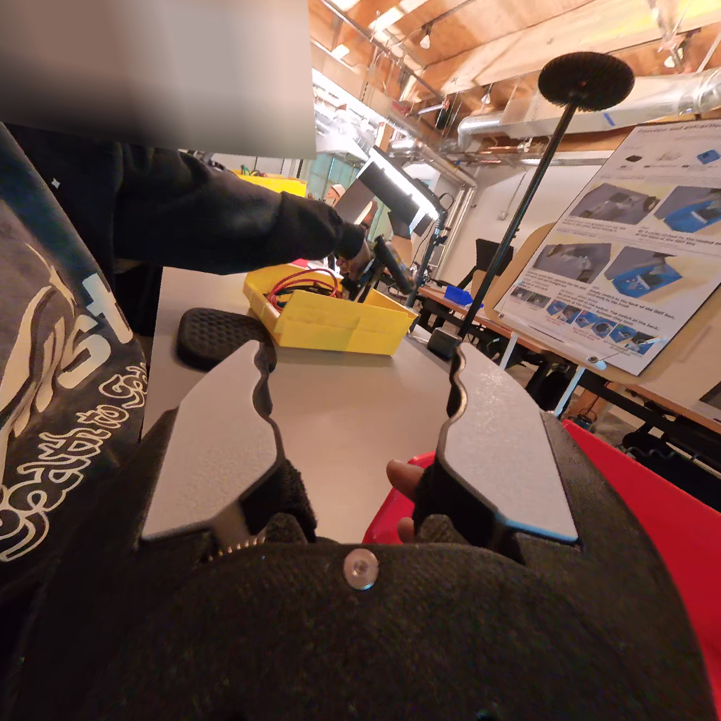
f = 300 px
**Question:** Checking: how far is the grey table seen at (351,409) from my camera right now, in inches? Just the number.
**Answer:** 16.1

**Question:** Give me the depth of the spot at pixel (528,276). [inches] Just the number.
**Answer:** 25.3

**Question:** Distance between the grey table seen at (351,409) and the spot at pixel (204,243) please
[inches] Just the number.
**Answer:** 12.5

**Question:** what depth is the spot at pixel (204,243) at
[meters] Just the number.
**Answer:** 0.435

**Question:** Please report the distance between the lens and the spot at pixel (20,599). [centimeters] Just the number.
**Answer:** 15.1

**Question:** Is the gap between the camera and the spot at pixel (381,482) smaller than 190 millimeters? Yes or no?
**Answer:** no

